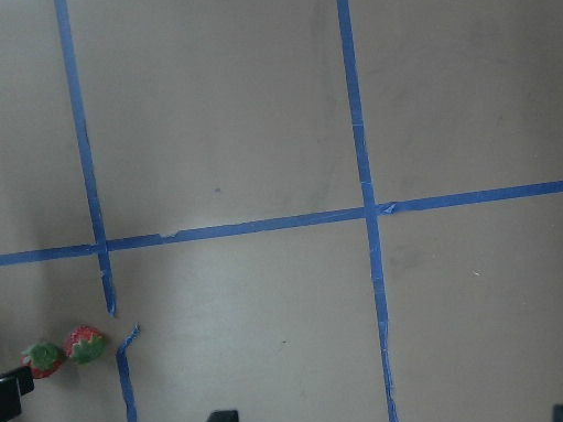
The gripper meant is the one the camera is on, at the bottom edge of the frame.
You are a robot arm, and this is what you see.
**Question:** Is the strawberry at (84, 344) left or right of the robot hand?
**Answer:** Left for the strawberry at (84, 344).

**Question:** What's the remaining forward stroke to the strawberry at (84, 344)?
**Answer:** 10.6 inches.

